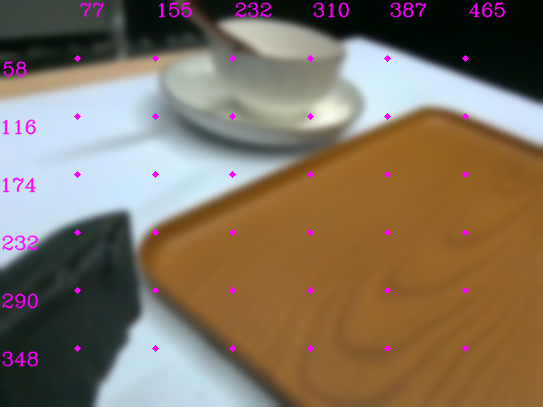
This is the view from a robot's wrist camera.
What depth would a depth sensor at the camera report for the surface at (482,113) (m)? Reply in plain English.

Close to 0.519 meters.

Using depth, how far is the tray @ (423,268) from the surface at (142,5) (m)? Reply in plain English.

Just about 2.425 meters.

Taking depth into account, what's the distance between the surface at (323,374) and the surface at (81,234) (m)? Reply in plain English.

Close to 0.155 meters.

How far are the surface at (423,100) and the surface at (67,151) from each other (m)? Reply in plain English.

approx 0.382 meters

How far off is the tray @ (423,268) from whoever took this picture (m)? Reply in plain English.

0.274 meters, roughly.

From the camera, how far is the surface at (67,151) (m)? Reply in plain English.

0.349 meters.

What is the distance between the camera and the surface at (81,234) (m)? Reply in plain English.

It's about 0.080 meters away.

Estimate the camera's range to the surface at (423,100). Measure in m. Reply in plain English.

That's 0.530 meters.

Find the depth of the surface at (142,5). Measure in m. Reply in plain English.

Roughly 2.357 meters.

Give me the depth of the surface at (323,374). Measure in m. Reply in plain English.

I'd estimate 0.206 meters.

